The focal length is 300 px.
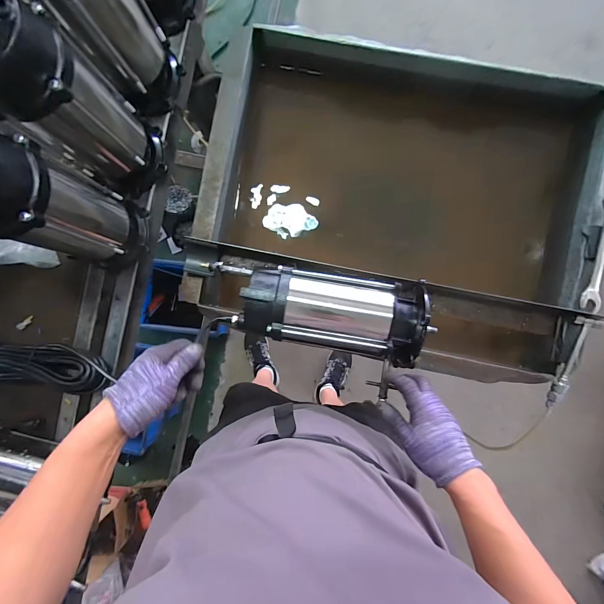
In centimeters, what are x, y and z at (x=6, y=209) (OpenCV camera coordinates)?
(-34.5, -10.5, 35.4)

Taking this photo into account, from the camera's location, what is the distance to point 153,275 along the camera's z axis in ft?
4.453

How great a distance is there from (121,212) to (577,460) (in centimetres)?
211.1

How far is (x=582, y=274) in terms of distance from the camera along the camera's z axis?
0.582 metres

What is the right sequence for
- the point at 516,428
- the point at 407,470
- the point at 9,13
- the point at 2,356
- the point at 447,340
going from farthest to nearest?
the point at 516,428, the point at 447,340, the point at 2,356, the point at 407,470, the point at 9,13

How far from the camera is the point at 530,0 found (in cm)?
154.3

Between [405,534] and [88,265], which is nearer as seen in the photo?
[405,534]

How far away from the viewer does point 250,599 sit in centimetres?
16.9

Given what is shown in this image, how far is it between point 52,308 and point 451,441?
75.8cm

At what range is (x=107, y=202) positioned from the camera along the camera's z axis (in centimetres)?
53.7

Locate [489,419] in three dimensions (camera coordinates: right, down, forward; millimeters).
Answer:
(825, 528, 1314)

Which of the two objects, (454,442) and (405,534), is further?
(454,442)

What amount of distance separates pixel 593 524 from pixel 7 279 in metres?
2.262

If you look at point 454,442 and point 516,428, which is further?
point 516,428

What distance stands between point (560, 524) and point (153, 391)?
1.914 m

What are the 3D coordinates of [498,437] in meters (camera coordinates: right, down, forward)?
(0.858, 0.601, 1.299)

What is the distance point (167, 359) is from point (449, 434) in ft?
1.265

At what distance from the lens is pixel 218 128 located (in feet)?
2.013

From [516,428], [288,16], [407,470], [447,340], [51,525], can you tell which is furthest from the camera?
[288,16]

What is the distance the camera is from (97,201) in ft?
1.720

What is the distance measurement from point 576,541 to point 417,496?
1.700 meters

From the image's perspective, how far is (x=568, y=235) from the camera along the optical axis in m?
0.630

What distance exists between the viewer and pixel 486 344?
2.478ft
